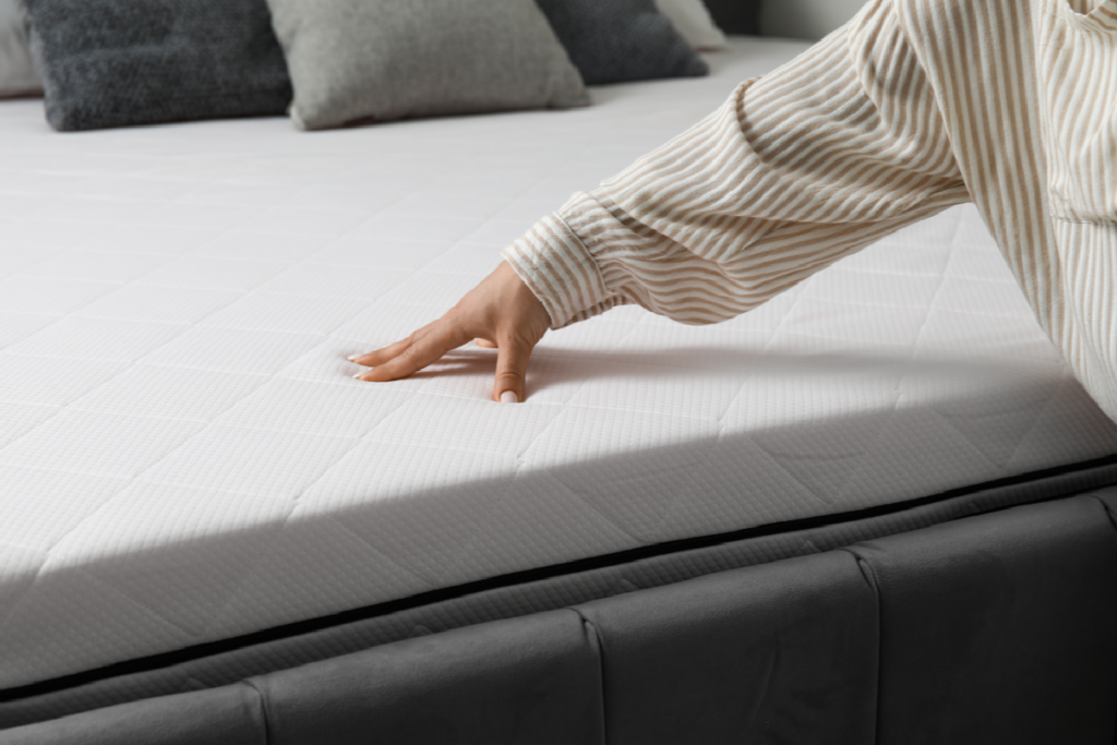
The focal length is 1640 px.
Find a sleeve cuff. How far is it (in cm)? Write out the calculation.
Pixel: (560, 272)
Edge pixels: (527, 231), (595, 314)
Size in the image = √((595 - 527)² + (314 - 231)²) = 107 px
True size ≈ 9.0 cm
Depth = focal length · true size / size in the image = 1640 · 9.0 / 107 = 137.9 cm
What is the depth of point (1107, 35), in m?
1.225
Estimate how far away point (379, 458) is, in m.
1.274
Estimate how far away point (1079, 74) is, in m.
1.248
